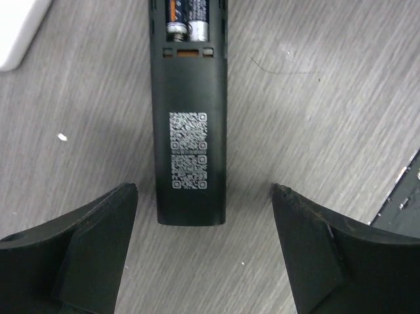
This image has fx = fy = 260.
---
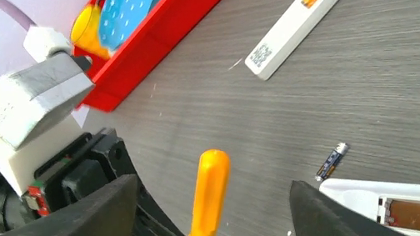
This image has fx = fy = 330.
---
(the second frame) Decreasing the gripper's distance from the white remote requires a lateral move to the right.
